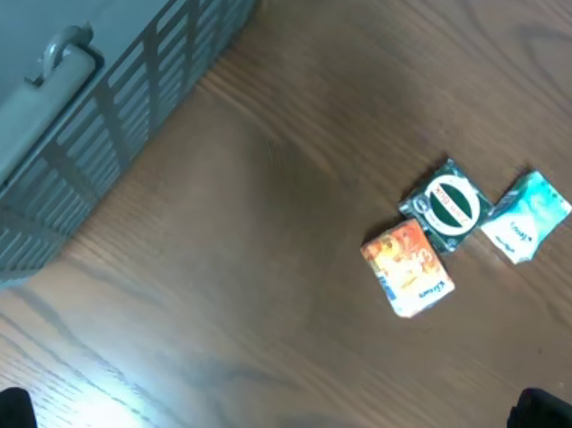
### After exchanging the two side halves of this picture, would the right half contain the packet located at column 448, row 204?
No

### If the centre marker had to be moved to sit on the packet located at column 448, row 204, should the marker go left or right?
Right

